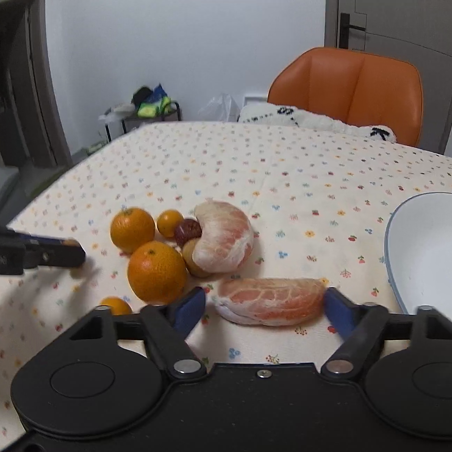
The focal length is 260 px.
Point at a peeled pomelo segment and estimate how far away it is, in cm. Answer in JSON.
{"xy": [245, 301], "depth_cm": 14.5}
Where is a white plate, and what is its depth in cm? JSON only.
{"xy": [448, 245], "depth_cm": 19.0}
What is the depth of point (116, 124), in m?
1.717
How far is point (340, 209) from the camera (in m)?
0.245
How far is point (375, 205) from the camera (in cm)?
25.1
